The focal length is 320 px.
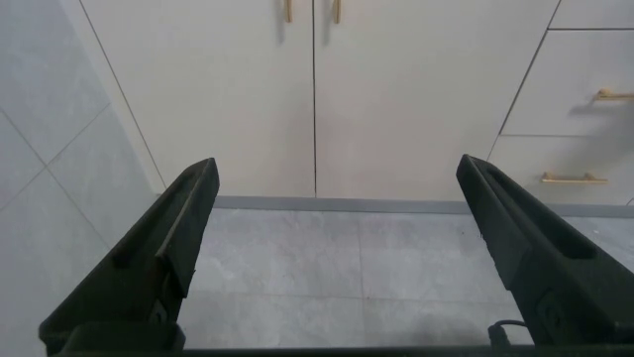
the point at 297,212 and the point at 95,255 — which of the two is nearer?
the point at 95,255

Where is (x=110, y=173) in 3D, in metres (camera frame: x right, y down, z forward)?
(-0.460, -0.018, 0.721)

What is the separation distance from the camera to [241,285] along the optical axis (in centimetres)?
85.1

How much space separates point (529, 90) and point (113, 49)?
85.1cm

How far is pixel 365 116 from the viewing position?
729mm

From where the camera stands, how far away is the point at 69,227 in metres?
0.607

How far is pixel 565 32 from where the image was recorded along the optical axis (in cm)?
58.5

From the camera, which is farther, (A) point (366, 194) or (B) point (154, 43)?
(A) point (366, 194)

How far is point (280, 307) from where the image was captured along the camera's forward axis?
2.636 feet

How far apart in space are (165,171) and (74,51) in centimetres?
33.8

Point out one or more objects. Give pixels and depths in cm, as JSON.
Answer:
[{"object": "grey tiled floor", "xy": [327, 259], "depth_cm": 91.0}]

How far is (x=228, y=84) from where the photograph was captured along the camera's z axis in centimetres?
68.3

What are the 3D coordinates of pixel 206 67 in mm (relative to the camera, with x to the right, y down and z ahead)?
(-221, -231, 657)

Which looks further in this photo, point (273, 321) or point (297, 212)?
point (297, 212)

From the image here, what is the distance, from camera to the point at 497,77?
0.649 m

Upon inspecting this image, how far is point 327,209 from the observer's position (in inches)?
40.86

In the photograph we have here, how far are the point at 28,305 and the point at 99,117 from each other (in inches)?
14.77

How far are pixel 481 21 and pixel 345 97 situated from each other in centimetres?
28.7
